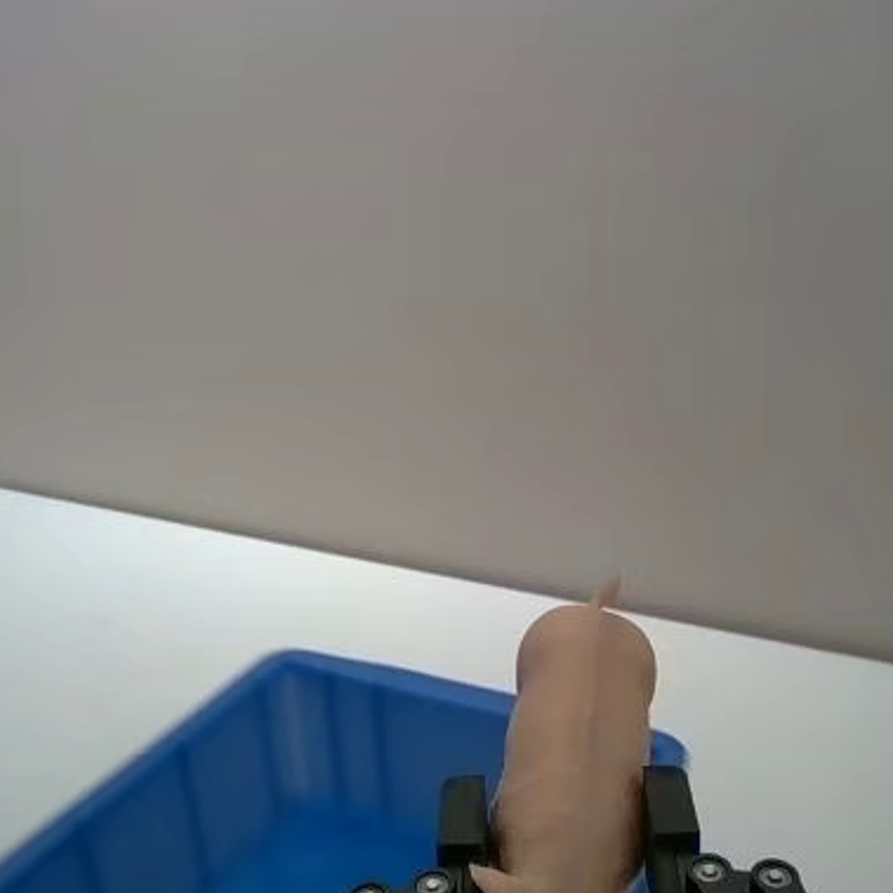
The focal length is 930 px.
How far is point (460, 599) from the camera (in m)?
0.590
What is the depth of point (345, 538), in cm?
65.2
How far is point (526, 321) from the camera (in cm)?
53.7
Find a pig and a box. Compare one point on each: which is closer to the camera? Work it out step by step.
Pig: at (576, 755), depth ≈ 16.0 cm
Box: at (118, 823), depth ≈ 30.9 cm
Depths: 16.0 < 30.9
Closer to the camera: pig
